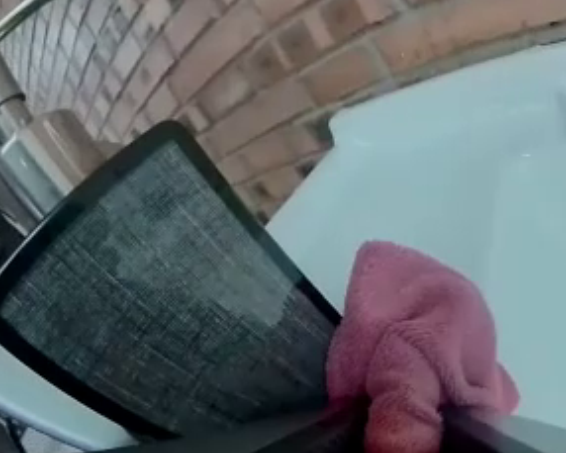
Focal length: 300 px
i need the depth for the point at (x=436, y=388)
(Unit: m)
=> Roughly 0.08 metres from the viewpoint.
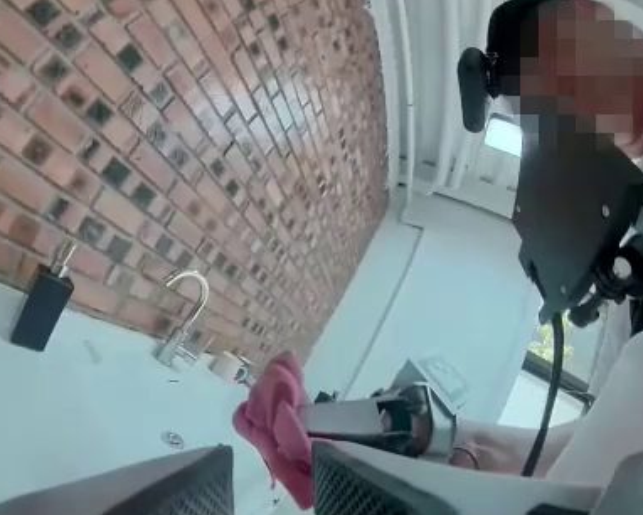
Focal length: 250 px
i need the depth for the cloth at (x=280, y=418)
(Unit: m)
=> Roughly 0.16 metres from the viewpoint.
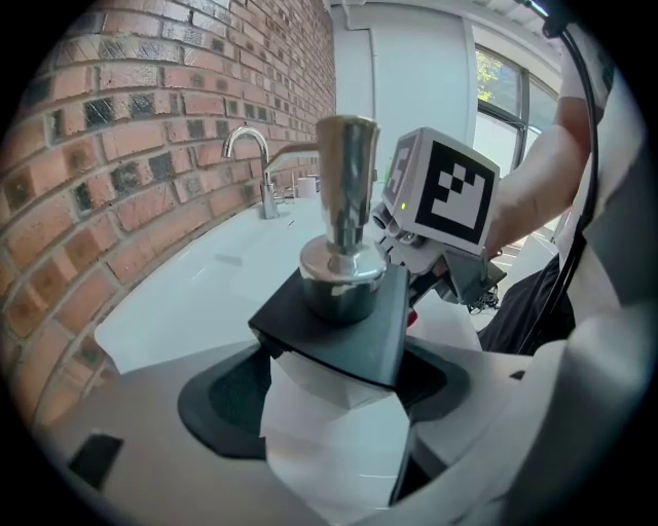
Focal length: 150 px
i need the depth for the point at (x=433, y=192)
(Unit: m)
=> Roughly 0.08 metres from the viewpoint.
